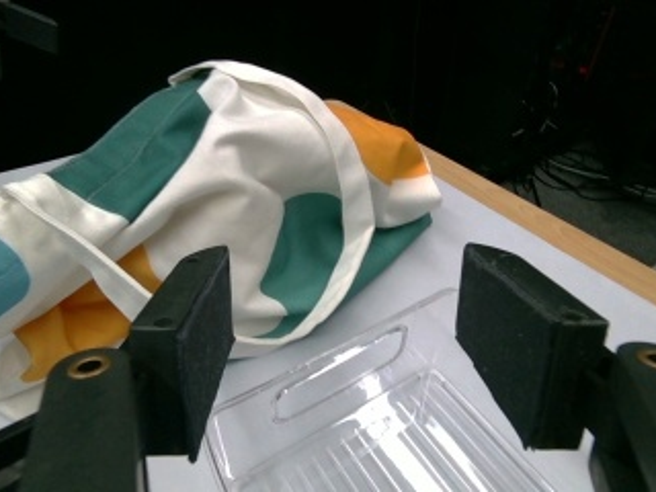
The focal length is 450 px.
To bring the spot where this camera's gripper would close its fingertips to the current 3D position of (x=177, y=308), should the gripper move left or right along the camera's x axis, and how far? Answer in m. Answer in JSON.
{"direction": "left", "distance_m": 0.029}

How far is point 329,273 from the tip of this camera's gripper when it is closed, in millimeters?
213

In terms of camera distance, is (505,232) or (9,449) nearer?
(9,449)

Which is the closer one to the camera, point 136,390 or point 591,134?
point 136,390

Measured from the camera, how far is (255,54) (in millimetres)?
1230

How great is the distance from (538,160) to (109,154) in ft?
6.094

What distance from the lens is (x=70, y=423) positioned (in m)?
0.053

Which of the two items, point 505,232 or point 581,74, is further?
point 581,74

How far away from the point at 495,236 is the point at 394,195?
12.0 cm

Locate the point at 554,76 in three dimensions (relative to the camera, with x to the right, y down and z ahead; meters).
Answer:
(0.854, -0.640, 1.712)

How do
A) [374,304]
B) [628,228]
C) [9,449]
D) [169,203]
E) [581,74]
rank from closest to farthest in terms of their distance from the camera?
[9,449]
[169,203]
[374,304]
[628,228]
[581,74]

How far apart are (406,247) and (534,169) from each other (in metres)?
1.643

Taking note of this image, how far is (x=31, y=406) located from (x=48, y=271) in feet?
0.377

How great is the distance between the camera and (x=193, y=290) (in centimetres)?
7.8

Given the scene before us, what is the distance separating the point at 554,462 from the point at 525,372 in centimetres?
23.5

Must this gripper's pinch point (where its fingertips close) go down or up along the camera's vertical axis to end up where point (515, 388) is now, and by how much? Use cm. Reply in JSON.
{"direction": "down", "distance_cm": 1.9}

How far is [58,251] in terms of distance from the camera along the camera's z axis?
0.713 ft

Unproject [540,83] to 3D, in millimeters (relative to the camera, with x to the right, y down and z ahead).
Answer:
(779, -600, 1666)

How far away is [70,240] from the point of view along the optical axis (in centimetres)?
20.3

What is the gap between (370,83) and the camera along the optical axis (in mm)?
1590

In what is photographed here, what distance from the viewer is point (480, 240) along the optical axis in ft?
1.367

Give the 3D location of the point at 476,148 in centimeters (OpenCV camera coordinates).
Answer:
(55.9, -36.7, 170.2)

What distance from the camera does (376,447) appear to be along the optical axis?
0.268 meters

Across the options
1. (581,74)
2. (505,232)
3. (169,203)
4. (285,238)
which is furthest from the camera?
(581,74)

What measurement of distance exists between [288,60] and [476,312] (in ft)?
4.471

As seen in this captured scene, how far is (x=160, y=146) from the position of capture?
0.911ft

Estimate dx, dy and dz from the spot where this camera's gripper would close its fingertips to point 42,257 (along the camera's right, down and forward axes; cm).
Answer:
(-14.5, -0.1, 10.1)
